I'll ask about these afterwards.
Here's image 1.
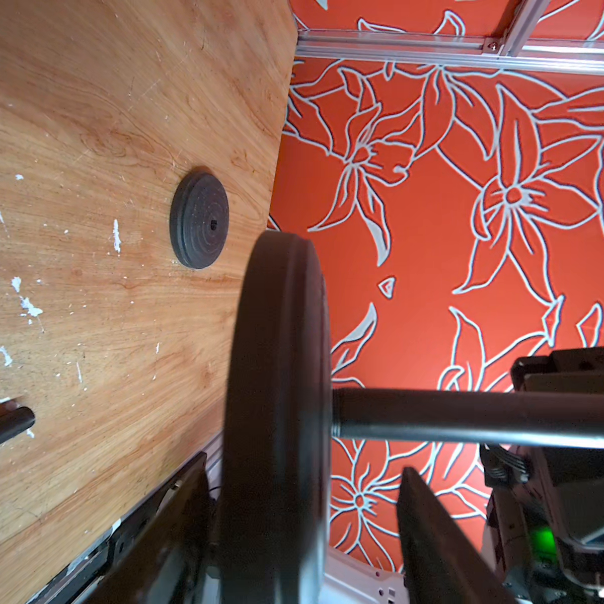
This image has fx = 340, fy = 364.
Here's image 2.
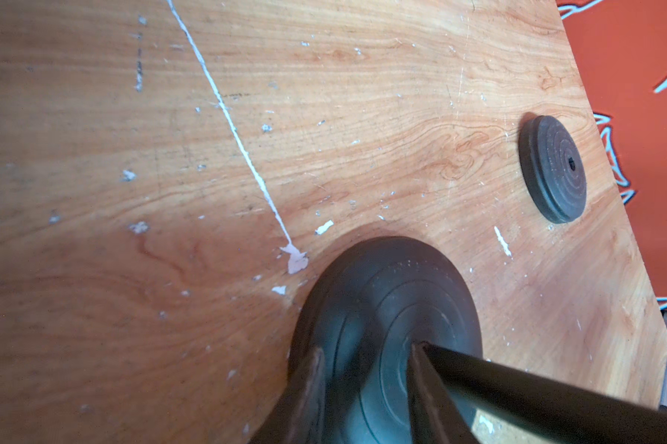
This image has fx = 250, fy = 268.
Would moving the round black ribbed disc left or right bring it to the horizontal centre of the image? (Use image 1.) Right.
